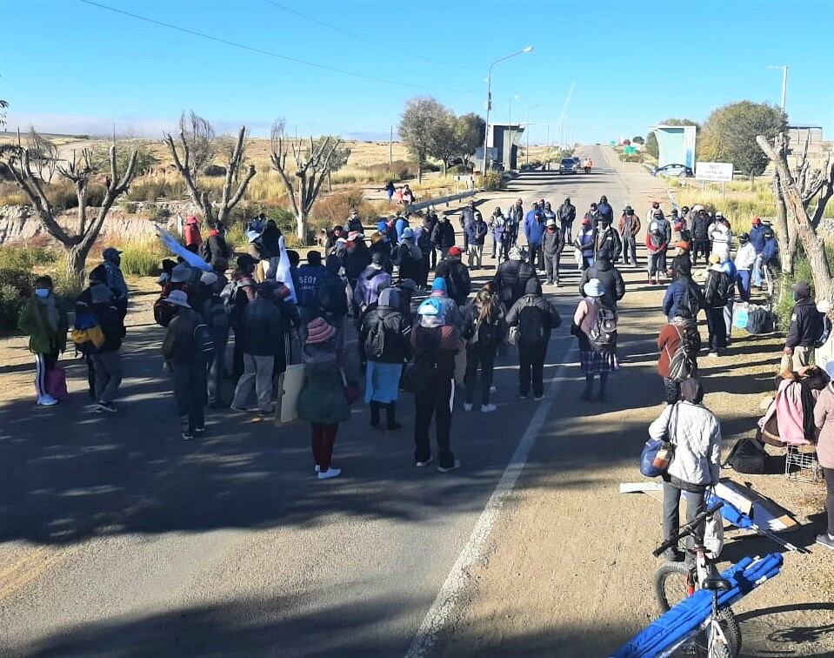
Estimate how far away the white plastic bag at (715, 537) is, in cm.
543.8
